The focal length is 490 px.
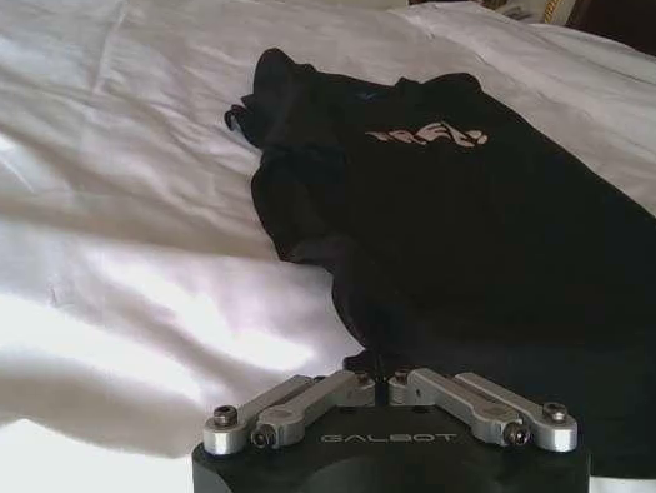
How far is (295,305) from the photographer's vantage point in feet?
0.95

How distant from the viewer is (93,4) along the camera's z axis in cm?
80.7

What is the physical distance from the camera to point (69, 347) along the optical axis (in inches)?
9.39

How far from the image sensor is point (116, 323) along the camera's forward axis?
25.3cm

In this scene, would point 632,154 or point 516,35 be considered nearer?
point 632,154

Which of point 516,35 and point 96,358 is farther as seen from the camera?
point 516,35

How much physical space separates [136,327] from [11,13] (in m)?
0.64

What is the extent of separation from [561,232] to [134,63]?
0.52 m

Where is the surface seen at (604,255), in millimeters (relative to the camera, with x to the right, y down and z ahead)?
(237, 8, 411)

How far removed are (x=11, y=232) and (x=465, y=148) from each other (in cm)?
47.0

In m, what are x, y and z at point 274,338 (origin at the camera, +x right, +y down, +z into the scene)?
(-0.029, 0.051, 0.273)

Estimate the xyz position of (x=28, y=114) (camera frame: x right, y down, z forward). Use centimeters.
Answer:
(-25.5, -11.2, 42.7)

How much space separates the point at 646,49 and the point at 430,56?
50.12 inches

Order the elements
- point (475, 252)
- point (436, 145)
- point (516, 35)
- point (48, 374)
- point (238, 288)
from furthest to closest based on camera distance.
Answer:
1. point (516, 35)
2. point (436, 145)
3. point (475, 252)
4. point (238, 288)
5. point (48, 374)

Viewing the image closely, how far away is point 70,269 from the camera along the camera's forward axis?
0.882 feet

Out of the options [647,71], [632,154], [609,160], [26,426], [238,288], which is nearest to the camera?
[26,426]

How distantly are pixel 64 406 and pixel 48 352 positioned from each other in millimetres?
31

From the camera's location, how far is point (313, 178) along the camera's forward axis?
17.92 inches

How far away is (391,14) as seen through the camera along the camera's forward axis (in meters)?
1.69

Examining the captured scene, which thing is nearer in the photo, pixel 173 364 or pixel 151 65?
pixel 173 364

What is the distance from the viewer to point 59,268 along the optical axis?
267mm

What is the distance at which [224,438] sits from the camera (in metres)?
0.13

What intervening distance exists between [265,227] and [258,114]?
7.58 inches
